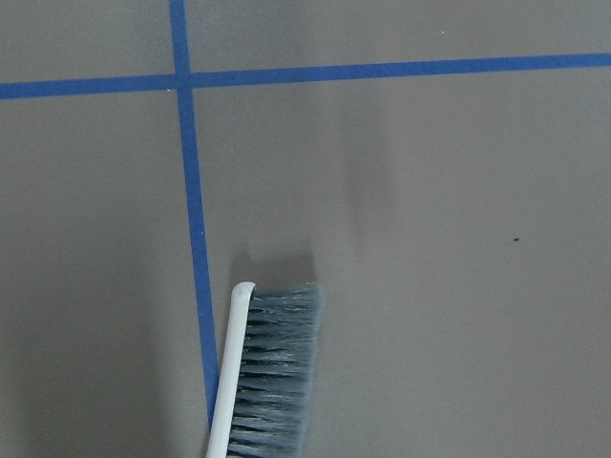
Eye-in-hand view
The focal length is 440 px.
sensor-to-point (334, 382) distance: 31.0 centimetres
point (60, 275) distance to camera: 28.6 centimetres
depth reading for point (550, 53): 33.2 centimetres
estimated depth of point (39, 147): 28.5 centimetres
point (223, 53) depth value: 30.0 centimetres
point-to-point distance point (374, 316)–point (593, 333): 17.2 centimetres
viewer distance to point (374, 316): 31.4 centimetres
